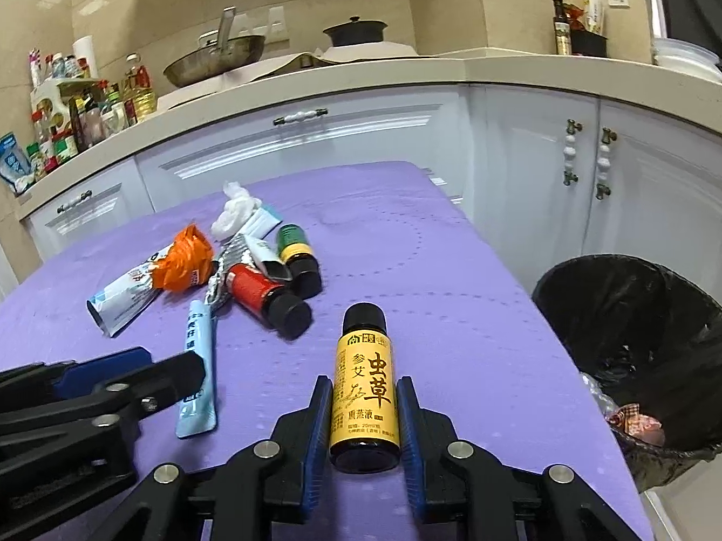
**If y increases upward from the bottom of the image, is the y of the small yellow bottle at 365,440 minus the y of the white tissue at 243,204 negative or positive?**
negative

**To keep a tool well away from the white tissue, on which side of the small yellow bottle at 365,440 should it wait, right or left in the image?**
right

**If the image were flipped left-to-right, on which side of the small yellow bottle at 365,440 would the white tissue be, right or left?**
right

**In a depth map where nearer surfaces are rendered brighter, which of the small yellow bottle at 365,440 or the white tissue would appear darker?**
the white tissue

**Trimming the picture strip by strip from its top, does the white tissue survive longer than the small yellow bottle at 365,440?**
no

